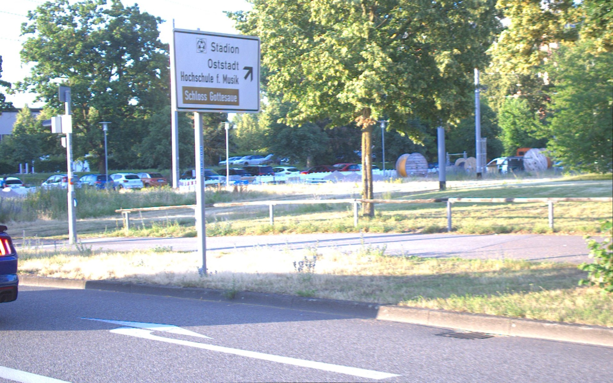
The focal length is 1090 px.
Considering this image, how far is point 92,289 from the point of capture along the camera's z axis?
589 inches

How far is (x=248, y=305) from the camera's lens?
1281 centimetres

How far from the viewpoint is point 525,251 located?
17525mm

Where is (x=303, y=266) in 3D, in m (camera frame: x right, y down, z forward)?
(-0.02, 1.17, 16.33)

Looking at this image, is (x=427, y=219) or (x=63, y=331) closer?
(x=63, y=331)

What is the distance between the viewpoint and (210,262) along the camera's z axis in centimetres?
1726

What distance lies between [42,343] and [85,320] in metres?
1.62

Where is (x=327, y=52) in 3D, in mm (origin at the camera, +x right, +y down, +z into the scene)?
(515, -2975, 24303)

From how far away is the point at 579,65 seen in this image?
55.8 metres

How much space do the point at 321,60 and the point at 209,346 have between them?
1539cm

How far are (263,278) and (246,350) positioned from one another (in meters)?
4.96

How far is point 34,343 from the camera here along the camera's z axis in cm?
1008

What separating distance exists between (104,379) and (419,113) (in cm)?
1761

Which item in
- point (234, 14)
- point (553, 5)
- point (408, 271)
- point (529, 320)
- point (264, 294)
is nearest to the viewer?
point (529, 320)

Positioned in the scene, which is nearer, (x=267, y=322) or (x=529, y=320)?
(x=529, y=320)

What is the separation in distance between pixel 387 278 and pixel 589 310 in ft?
15.1

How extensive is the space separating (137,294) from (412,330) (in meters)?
4.64

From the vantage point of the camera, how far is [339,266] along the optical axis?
16194mm

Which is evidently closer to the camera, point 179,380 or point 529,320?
point 179,380

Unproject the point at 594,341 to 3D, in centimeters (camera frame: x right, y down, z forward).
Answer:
(254, 134, 957)

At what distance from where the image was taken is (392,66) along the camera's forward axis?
23715mm

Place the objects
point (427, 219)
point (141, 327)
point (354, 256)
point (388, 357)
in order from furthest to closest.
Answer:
point (427, 219) → point (354, 256) → point (141, 327) → point (388, 357)

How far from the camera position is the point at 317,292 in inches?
493
